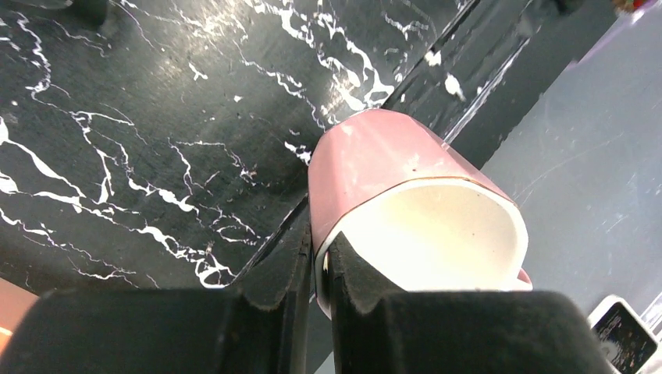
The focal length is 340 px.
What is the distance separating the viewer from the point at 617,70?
0.364 m

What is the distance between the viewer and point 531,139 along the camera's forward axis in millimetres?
355

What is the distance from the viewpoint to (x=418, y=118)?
1.040ft

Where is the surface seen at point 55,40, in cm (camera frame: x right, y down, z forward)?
(-18.6, -10.4, 23.0)

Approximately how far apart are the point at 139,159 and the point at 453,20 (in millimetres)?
293

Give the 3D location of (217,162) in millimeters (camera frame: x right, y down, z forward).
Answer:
(-88, -23, 278)

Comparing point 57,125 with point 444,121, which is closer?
point 57,125

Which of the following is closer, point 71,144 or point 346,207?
point 346,207

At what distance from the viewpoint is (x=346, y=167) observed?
0.139 metres

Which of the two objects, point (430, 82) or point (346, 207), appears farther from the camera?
point (430, 82)

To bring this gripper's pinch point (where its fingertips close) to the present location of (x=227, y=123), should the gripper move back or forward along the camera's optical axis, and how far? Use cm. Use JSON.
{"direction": "forward", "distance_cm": 12.3}

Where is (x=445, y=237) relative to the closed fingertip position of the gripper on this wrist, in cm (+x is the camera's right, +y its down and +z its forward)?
(6.0, 0.5, 1.3)

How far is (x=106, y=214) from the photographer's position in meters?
0.265

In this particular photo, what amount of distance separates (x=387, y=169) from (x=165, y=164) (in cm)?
20.8

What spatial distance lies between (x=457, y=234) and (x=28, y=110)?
0.959 ft

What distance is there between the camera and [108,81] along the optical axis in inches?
9.59

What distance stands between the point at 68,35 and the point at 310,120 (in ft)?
0.596

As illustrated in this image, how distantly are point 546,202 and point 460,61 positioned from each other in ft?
0.654

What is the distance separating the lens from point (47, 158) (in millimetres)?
245

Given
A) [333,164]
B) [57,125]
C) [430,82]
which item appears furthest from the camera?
[430,82]

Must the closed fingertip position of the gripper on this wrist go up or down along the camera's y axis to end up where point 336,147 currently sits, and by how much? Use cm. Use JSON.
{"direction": "up", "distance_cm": 3.8}

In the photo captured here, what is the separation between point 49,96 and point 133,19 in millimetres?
81

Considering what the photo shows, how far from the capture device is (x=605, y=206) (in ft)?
1.349

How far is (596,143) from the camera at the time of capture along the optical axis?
0.382 m

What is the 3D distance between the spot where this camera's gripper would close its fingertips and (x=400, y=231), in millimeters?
50

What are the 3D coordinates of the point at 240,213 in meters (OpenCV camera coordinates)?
(-0.074, 0.020, 0.293)

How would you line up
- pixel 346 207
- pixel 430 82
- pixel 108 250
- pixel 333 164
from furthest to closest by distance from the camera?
pixel 430 82 > pixel 108 250 > pixel 333 164 > pixel 346 207
